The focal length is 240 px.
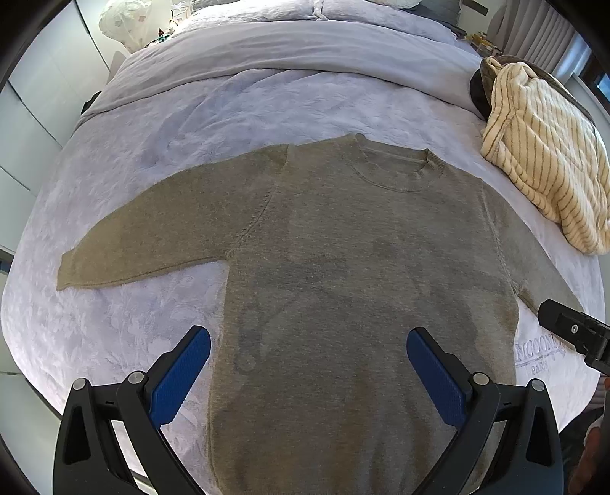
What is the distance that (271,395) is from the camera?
22.5 centimetres

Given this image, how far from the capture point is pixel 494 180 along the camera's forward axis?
0.312m

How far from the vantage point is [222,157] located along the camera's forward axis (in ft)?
1.071

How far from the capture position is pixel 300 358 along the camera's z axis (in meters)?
0.242

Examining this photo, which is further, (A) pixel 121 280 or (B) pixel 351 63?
(B) pixel 351 63

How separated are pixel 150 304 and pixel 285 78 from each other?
19.96 inches

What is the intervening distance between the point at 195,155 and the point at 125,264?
20.4 centimetres

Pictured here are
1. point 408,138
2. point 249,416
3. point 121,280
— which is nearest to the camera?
point 249,416

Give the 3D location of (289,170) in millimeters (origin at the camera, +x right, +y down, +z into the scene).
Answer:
(-25, -125, 315)

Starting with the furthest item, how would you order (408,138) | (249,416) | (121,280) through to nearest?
(408,138), (121,280), (249,416)

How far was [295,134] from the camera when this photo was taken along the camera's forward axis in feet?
1.125

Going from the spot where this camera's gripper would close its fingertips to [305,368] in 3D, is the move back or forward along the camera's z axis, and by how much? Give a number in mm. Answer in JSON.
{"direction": "forward", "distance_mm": 107}

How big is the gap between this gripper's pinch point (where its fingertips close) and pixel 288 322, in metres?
0.132

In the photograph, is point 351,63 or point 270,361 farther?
point 351,63

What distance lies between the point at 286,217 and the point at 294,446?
277mm

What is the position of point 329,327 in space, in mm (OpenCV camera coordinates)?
(26, 77, 254)

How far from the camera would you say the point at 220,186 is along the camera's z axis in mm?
304

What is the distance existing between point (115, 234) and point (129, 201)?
0.059m

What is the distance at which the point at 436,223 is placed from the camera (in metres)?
0.289

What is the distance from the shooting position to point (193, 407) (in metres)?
0.218

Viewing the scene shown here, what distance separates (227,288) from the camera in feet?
0.876

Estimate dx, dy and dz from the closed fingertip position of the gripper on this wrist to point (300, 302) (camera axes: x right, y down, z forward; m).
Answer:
(-0.006, 0.015, 0.133)

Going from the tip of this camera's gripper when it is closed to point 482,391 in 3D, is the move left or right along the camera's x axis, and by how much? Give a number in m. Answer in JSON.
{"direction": "right", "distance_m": 0.062}

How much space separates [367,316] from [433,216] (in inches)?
6.69

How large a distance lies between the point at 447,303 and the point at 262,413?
257mm

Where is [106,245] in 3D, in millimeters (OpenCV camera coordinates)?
(-324, -21, 279)

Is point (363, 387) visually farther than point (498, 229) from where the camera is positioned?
No
